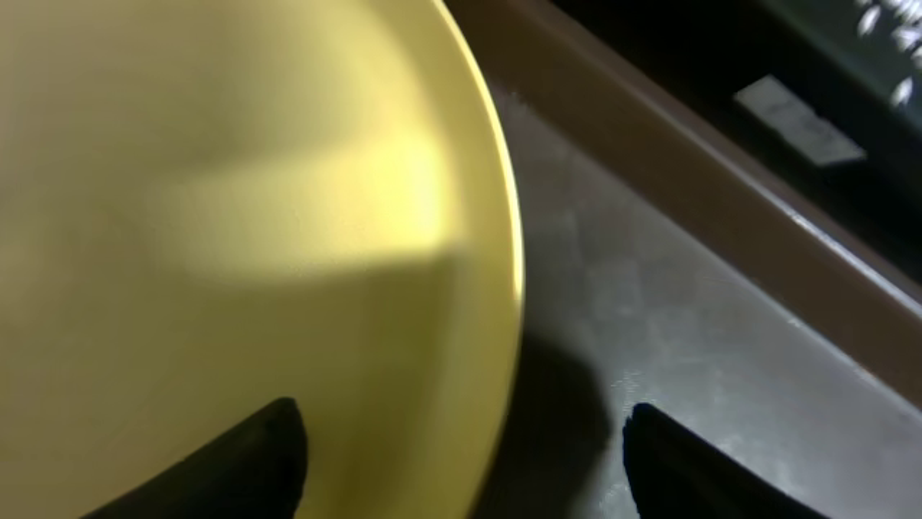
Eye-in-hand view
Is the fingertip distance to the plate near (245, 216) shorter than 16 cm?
Yes
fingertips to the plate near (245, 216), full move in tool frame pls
Left by 4.7 cm, then up by 3.6 cm, then forward by 2.5 cm
